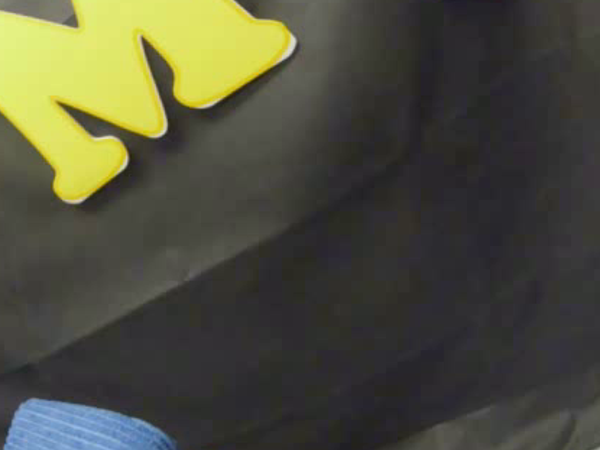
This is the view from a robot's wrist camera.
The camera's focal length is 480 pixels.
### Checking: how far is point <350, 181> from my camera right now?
That's 54.1 centimetres.

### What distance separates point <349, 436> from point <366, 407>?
Estimated: 9.2 centimetres.

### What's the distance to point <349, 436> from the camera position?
Around 77.5 centimetres.

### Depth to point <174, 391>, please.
65.6 centimetres, roughly.

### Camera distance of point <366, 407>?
The depth is 74.2 centimetres.

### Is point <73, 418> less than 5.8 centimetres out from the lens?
No.

